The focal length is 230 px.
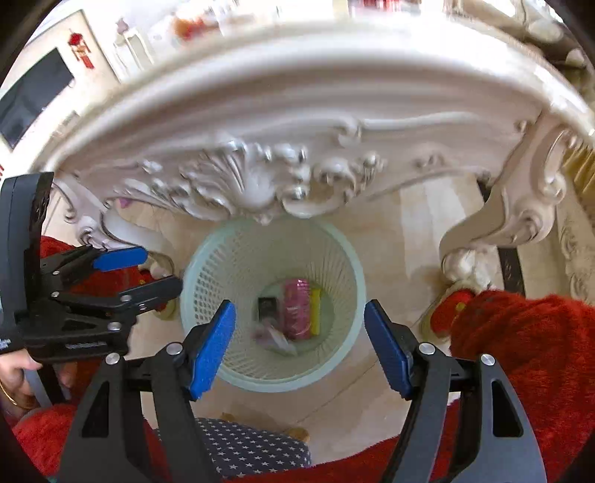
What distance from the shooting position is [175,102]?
3.93 inches

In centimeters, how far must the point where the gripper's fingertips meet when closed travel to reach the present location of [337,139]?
12.7

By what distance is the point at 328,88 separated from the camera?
11.7 cm

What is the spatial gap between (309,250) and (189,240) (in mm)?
405

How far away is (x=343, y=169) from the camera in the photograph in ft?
0.64

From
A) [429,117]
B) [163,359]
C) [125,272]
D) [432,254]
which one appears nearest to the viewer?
[163,359]

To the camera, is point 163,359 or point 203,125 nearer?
point 163,359

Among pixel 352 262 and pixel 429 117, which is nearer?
pixel 429 117

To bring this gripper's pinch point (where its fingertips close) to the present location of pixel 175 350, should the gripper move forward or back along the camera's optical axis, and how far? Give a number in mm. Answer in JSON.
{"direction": "back", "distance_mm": 62}

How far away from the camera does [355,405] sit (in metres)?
0.38

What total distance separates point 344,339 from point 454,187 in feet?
1.96

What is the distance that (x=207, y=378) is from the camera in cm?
6.7

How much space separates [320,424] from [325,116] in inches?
20.42

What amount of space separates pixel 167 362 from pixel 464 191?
29.94 inches

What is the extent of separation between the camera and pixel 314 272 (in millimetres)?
437

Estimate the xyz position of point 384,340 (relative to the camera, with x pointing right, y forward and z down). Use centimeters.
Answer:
(3.4, 8.3, 3.9)

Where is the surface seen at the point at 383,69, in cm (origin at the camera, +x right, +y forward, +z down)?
(4.6, 9.3, -9.7)

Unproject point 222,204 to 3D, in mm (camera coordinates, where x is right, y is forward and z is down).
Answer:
(-85, 235, -44)

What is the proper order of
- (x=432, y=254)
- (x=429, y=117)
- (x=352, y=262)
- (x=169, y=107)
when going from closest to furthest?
(x=169, y=107)
(x=429, y=117)
(x=352, y=262)
(x=432, y=254)

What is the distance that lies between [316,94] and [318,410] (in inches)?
20.18

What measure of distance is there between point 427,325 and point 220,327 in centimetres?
46.2

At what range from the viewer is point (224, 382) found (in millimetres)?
429

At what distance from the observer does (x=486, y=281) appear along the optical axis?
0.35 metres

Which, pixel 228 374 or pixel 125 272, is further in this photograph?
pixel 125 272

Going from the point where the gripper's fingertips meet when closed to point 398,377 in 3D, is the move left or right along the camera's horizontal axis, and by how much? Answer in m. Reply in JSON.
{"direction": "right", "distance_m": 0.033}

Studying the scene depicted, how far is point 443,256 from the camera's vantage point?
0.40 metres

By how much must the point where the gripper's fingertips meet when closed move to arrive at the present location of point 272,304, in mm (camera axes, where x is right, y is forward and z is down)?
(-61, 341, 89)
